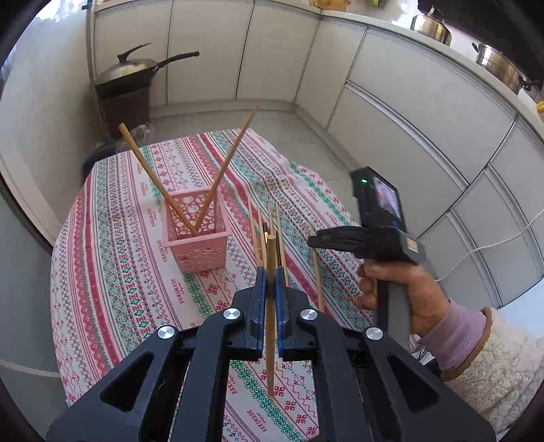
Input: Does the surface at (238, 184) appear closer to the camera than the surface at (195, 223) in this picture?
Output: No
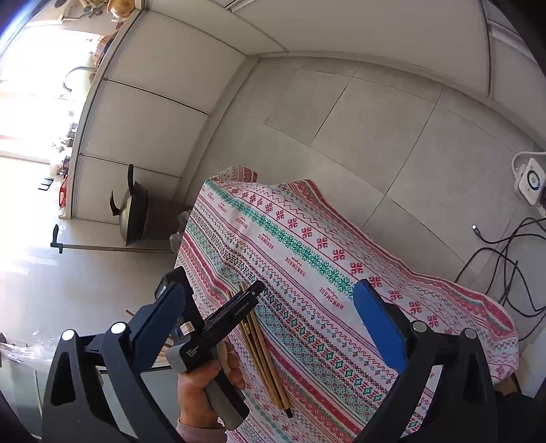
Input: Does the surface at (318, 143) appear closer to the camera than the surface at (349, 342) in this picture?
Output: No
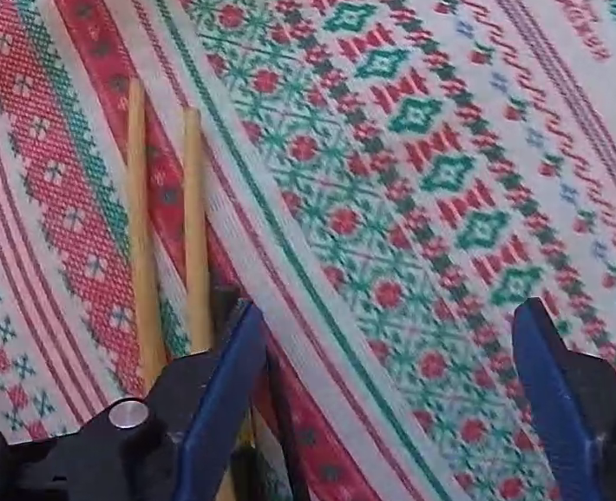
Input: Does the surface at (92, 330) appear closer to the camera than the surface at (152, 437) in this picture?
Output: No
